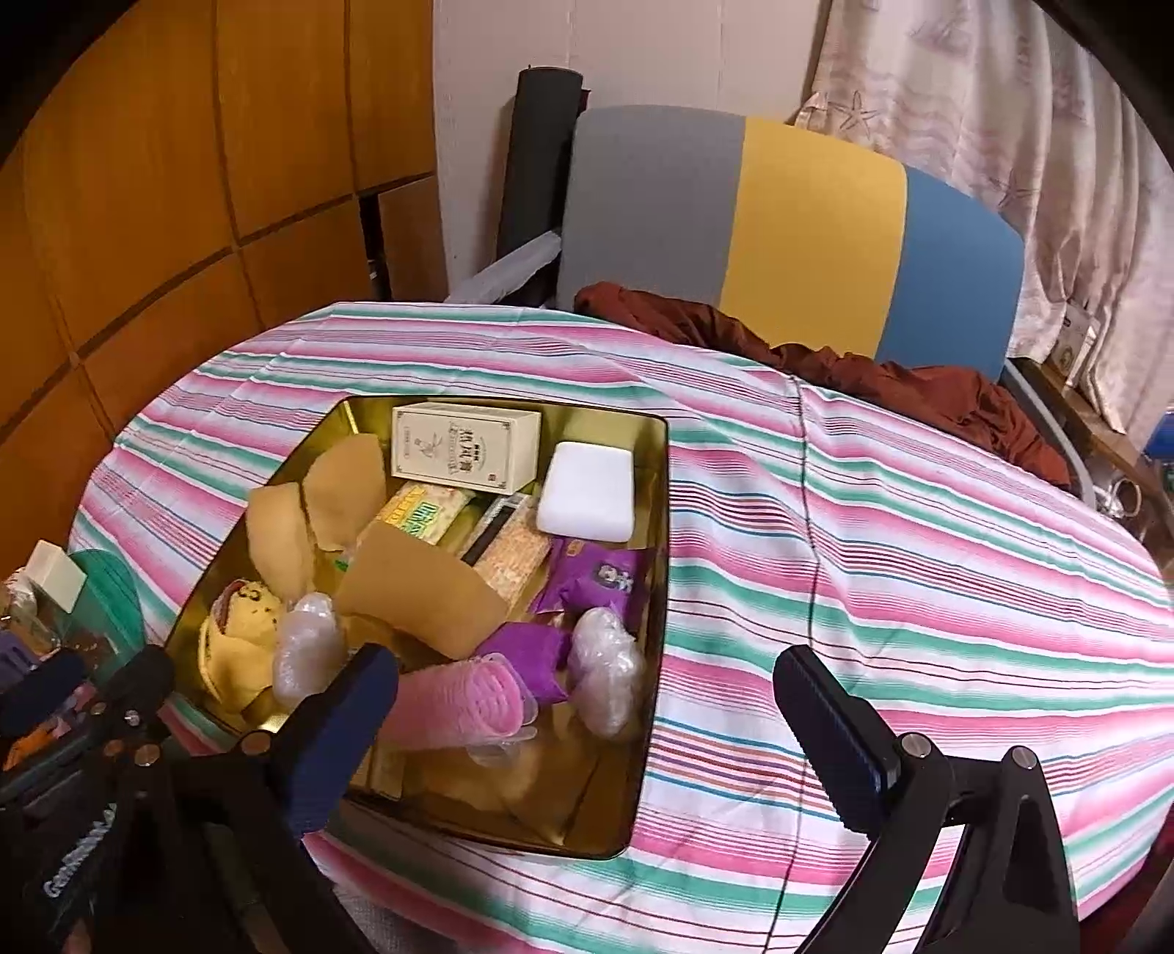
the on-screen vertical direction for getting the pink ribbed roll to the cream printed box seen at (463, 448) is up
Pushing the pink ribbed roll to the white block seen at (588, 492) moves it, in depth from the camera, farther
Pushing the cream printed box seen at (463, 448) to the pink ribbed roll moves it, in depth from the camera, closer
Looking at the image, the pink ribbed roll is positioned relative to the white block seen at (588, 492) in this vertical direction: down.
